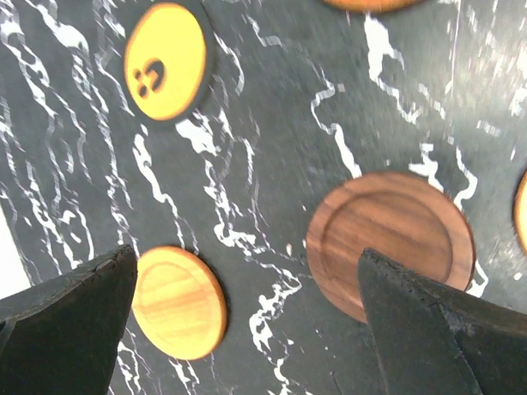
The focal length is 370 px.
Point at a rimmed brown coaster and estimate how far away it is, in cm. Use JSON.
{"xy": [383, 212], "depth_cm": 20.2}
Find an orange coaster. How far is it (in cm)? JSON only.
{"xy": [178, 304], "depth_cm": 28.2}
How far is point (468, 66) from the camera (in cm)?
17.8
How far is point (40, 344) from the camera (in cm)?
8.2
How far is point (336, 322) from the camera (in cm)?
23.3
